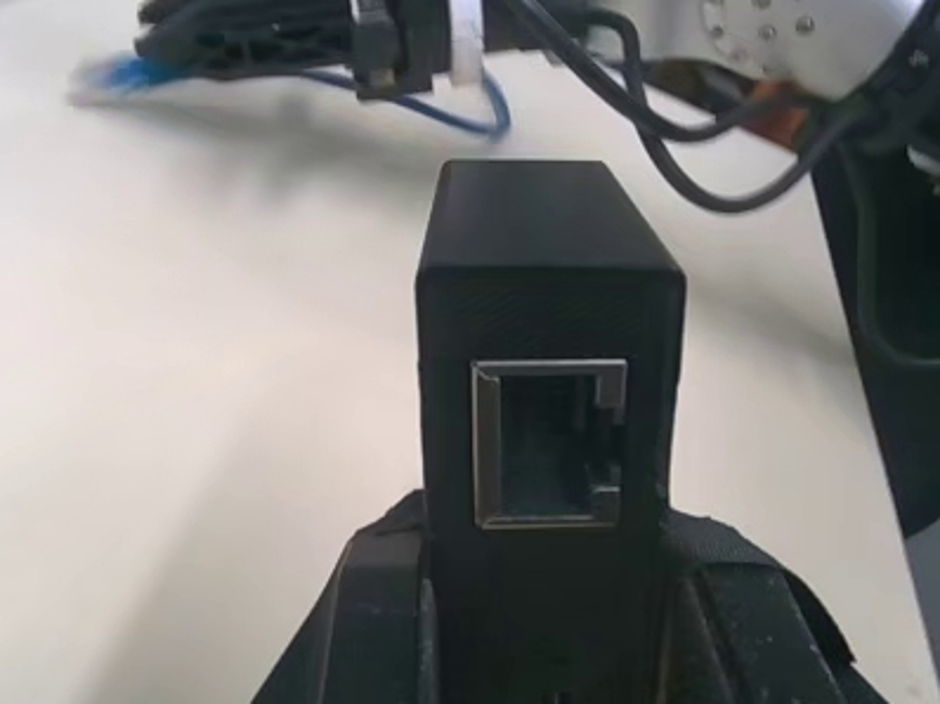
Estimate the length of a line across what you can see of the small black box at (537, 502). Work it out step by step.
Real size ≈ 2.0 cm
Endpoints: (426, 502), (667, 502)
Size in pixels = 667 - 426 = 241 px
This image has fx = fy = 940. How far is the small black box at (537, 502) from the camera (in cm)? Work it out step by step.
Depth = focal length · real size / size in pixels = 940 · 2.0 / 241 = 7.8 cm
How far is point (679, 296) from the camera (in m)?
0.076
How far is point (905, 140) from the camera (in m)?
0.314
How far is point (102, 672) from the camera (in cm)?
18.2
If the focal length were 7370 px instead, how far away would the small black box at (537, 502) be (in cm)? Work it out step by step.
Depth = focal length · real size / size in pixels = 7370 · 2.0 / 241 = 61.2 cm
